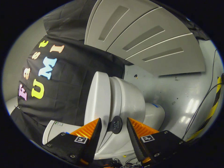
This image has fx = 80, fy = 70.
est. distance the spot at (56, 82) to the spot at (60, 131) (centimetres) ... 86.7
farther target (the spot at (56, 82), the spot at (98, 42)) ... spot at (56, 82)
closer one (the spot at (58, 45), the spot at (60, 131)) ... spot at (60, 131)
